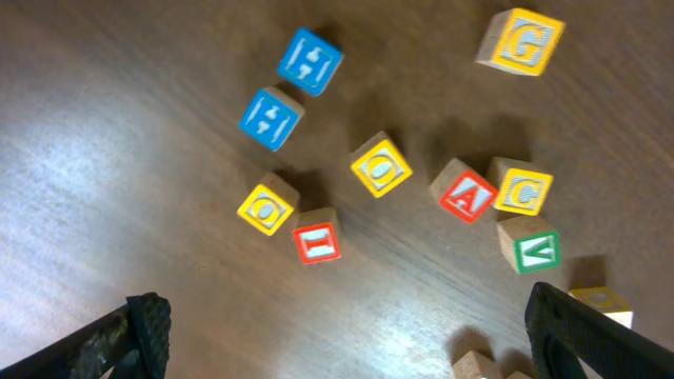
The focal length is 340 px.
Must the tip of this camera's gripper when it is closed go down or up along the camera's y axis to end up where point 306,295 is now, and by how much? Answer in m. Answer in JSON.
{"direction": "down", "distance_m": 0.060}

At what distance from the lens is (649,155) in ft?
0.80

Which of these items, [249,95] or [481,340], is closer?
[249,95]

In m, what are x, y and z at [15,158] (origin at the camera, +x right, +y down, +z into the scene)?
(-0.262, -0.026, 0.275)

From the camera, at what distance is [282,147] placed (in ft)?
0.85

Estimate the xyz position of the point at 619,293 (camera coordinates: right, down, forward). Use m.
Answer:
(0.236, 0.086, 0.283)

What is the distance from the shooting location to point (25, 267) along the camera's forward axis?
315mm

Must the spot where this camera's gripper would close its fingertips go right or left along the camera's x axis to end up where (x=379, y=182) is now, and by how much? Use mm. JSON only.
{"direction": "right", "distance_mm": 29}

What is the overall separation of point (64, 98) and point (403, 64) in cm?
25.2

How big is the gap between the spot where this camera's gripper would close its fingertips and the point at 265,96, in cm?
15.8

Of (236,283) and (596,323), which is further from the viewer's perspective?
(236,283)

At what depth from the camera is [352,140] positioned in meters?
0.25

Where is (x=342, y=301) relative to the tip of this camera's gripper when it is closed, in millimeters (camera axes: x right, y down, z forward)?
(5, 66, 210)

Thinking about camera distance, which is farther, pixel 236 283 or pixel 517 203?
pixel 236 283

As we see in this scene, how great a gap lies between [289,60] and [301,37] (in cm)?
1.5

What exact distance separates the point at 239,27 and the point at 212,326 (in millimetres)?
264

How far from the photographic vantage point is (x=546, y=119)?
0.24 metres

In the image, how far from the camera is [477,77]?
0.23 m

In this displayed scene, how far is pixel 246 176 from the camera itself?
0.27 meters

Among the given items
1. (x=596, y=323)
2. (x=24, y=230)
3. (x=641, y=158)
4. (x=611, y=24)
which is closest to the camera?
(x=596, y=323)

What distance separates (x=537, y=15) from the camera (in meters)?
0.19

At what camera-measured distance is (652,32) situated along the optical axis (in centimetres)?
21.6

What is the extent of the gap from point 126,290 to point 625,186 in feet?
1.40

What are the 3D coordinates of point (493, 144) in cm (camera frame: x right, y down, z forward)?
(11.3, -3.3, 24.7)

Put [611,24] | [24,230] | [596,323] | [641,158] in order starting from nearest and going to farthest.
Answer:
1. [596,323]
2. [611,24]
3. [641,158]
4. [24,230]

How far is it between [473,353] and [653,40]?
274 millimetres

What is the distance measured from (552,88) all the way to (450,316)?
20.0cm
